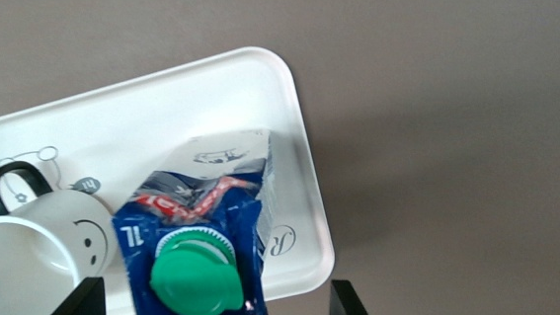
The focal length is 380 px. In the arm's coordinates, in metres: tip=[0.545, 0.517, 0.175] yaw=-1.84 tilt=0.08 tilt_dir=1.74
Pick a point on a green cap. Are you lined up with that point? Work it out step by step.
Green cap: at (195, 279)
Going straight down, the gripper lands at: (221, 289)
Offset right in the picture ≈ -0.004 m
Offset up in the picture ≈ 0.020 m
Picture right, in the arm's axes = (cos(yaw), sin(yaw)) = (cos(-1.84), sin(-1.84)) = (-0.266, -0.964)
Picture up, in the arm's axes = (-sin(yaw), cos(yaw)) = (0.964, -0.266)
Move = offset right × picture right + offset up × picture up = -0.004 × (-0.266, -0.964) + 0.020 × (0.964, -0.266) = (0.020, -0.001) m
Target = tip + move = (0.545, 0.517) + (0.020, -0.001) = (0.565, 0.516) m
Length of the move = √(0.020² + (-0.001)²) = 0.02002 m
Lined up (within 0.02 m)? 0.02002 ≥ 0.02, so no
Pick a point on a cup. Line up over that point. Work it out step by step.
Cup: at (21, 260)
Going straight down, the gripper lands at: (221, 289)
Offset right in the picture ≈ -0.197 m
Offset up in the picture ≈ -0.057 m, ignoring height (the point only appears above the landing spot because of the viewpoint)
Picture right, in the arm's axes = (cos(yaw), sin(yaw)) = (cos(-1.84), sin(-1.84)) = (-0.266, -0.964)
Picture up, in the arm's axes = (-sin(yaw), cos(yaw)) = (0.964, -0.266)
Move = offset right × picture right + offset up × picture up = -0.197 × (-0.266, -0.964) + (-0.057) × (0.964, -0.266) = (-0.003, 0.205) m
Target = tip + move = (0.545, 0.517) + (-0.003, 0.205) = (0.542, 0.722) m
Length of the move = √((-0.003)² + 0.205²) = 0.205 m
Already lined up (within 0.02 m)? 0.205 ≥ 0.02, so no
